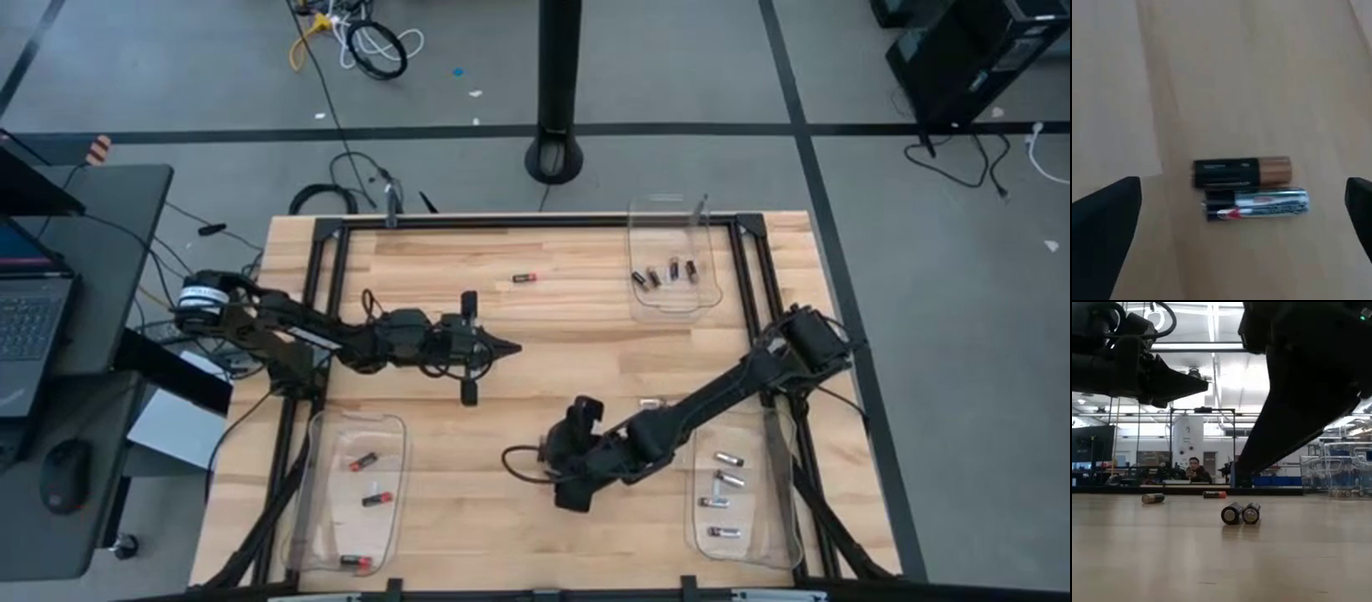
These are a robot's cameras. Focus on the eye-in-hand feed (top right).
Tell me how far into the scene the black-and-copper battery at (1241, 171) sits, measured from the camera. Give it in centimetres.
14.2
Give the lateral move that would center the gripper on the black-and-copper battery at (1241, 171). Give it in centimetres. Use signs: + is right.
0.3
